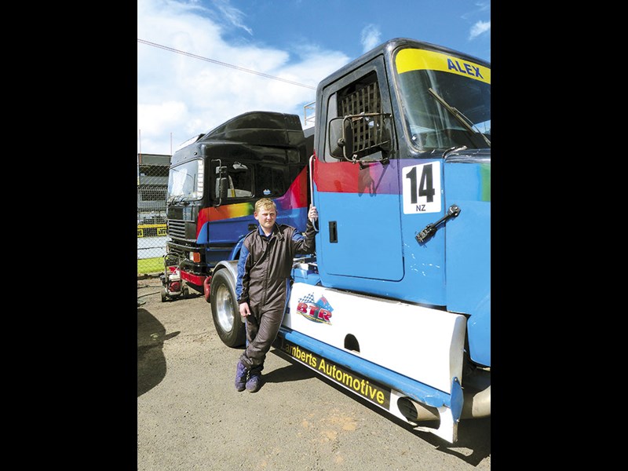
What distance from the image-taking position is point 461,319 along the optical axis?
83.0 inches

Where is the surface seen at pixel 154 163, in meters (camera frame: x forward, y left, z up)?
(11.29, 4.98, 2.24)

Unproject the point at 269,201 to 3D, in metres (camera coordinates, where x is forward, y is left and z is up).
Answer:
(3.62, 0.44, 0.34)

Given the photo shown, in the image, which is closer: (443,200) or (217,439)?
(443,200)

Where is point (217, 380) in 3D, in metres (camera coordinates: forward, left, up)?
(3.69, 0.99, -1.48)

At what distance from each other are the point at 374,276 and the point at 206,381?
212 centimetres

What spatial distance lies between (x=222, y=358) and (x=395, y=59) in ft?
11.8

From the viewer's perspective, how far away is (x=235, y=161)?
22.6 feet

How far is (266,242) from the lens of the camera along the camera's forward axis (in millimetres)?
3490

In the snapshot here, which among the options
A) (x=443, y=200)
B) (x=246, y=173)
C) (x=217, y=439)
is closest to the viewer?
(x=443, y=200)

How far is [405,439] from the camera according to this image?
102 inches

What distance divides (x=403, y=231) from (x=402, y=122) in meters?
0.76

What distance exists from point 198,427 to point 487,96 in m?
3.47

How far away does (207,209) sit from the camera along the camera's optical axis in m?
6.64

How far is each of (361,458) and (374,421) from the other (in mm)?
480

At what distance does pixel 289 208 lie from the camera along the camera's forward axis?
7414mm

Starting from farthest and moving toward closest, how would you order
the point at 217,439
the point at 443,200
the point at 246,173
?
the point at 246,173, the point at 217,439, the point at 443,200

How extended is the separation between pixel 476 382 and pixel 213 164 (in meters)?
5.72

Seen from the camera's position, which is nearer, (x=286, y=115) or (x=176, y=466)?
(x=176, y=466)

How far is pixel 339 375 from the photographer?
116 inches

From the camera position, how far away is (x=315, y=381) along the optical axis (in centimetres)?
360

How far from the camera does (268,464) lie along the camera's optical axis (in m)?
2.38
